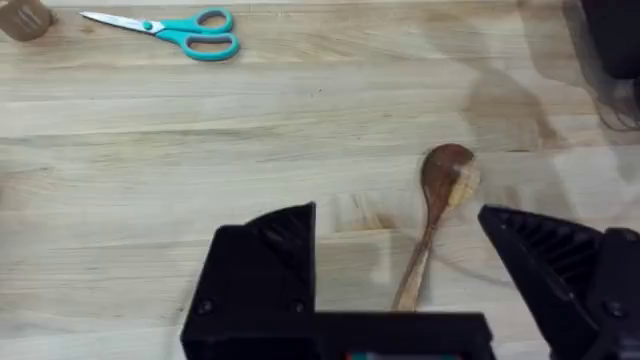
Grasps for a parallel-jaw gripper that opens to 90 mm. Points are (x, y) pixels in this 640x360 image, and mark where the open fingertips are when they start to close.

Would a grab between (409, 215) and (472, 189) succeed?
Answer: No

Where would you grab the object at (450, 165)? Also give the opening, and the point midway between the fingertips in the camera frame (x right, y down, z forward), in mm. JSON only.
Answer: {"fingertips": [[425, 147], [473, 202]], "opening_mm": 90, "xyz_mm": [164, -11, 453]}

